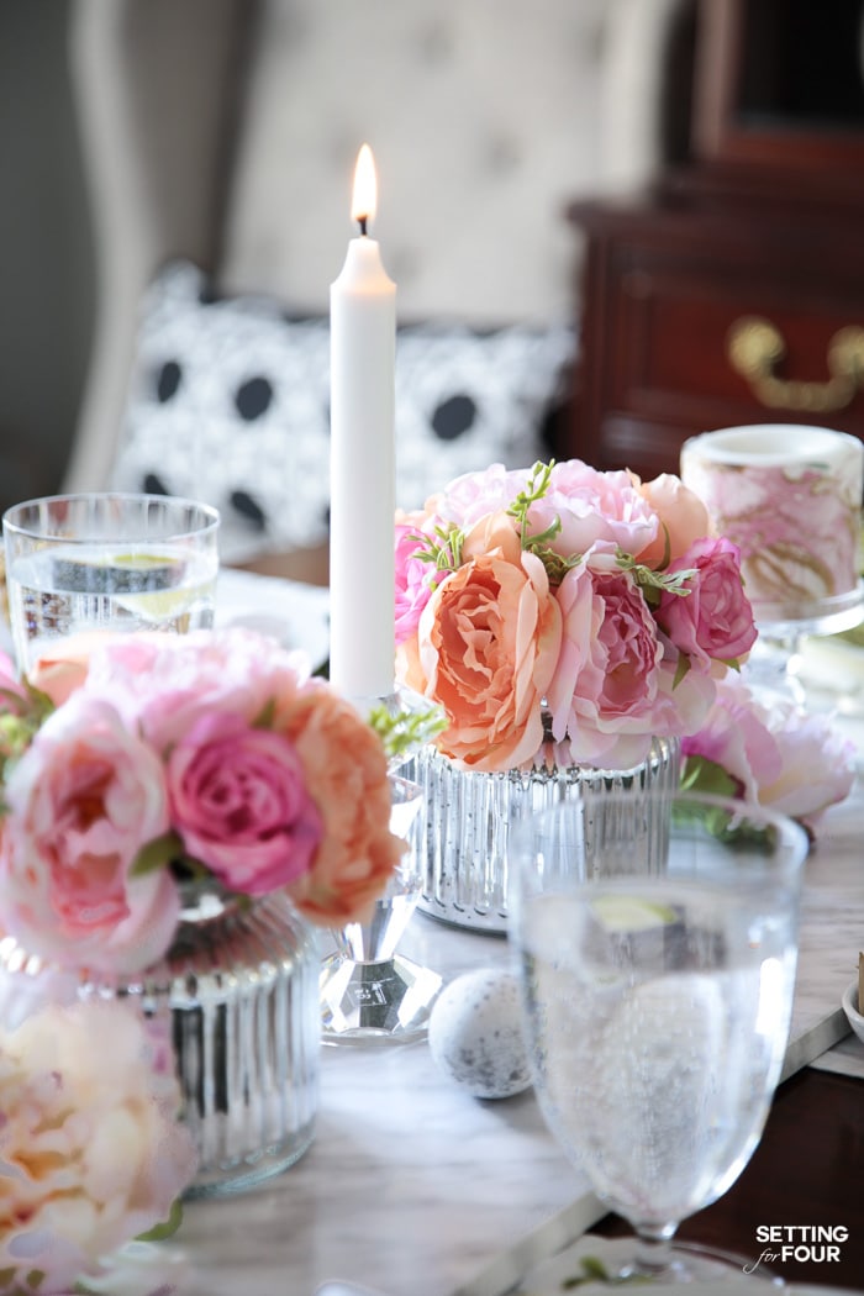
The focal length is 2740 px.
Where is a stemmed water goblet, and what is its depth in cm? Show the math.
Position in the image: (657, 1004)
Endpoints: (642, 809), (660, 1279)
Size in the image = √((660 - 642)² + (1279 - 809)²) = 470 px
Physical size ≈ 15.3 cm
Depth = focal length · physical size / size in the image = 2740 · 15.3 / 470 = 89.2 cm
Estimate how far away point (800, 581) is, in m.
1.349
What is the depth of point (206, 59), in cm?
303.9
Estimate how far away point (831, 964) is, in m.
1.167
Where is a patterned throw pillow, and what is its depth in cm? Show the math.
Position in the image: (279, 394)
Endpoints: (127, 414), (562, 398)
Size in the image = √((562 - 127)² + (414 - 398)²) = 435 px
Physical size ≈ 43.0 cm
Depth = focal length · physical size / size in the image = 2740 · 43.0 / 435 = 270.9 cm
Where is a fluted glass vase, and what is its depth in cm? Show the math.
Position in the image: (504, 802)
Endpoints: (426, 854), (678, 774)
Size in the image = √((678 - 426)² + (854 - 774)²) = 264 px
Physical size ≈ 11.2 cm
Depth = focal length · physical size / size in the image = 2740 · 11.2 / 264 = 116.2 cm
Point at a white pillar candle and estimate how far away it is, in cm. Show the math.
Position in the image: (362, 459)
Endpoints: (362, 148), (362, 700)
Size in the image = 700 - 148 = 552 px
Physical size ≈ 21.1 cm
Depth = focal length · physical size / size in the image = 2740 · 21.1 / 552 = 104.7 cm
